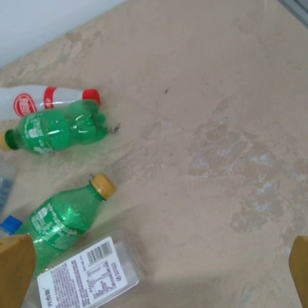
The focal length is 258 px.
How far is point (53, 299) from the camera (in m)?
0.259
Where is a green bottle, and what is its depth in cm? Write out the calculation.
Position in the image: (54, 130)
Edges: (45, 110), (57, 150)
Apparent size = √((57 − 45)² + (150 − 110)²) = 42 px
True size ≈ 5.6 cm
Distance from the camera = focal length × true size ÷ apparent size = 258 × 5.6 ÷ 42 = 34.4 cm
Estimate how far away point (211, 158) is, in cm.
32.0
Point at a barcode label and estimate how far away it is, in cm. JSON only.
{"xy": [87, 277], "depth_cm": 26.1}
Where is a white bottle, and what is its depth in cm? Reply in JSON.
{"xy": [25, 102], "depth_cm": 38.5}
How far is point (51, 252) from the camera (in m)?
0.280
